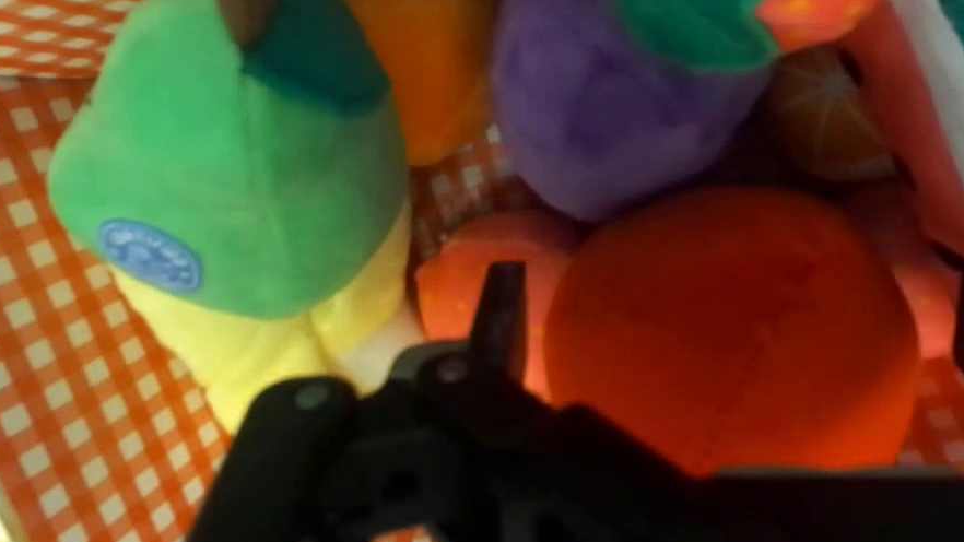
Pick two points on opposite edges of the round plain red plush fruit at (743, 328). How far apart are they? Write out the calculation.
Physical size ~ 7.0 cm
Edges: (546, 338), (913, 321)
Size in pixels = sqrt((913 - 546)**2 + (338 - 321)**2) = 367 px
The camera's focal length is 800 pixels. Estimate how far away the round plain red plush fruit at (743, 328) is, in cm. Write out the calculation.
Distance from the camera = focal length * physical size / size in pixels = 800 * 7.0 / 367 = 15.3 cm
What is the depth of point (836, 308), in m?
0.144
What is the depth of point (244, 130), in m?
0.130
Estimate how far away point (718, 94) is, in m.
0.155
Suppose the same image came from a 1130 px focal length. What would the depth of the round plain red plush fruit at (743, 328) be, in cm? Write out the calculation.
Distance from the camera = focal length * physical size / size in pixels = 1130 * 7.0 / 367 = 21.6 cm
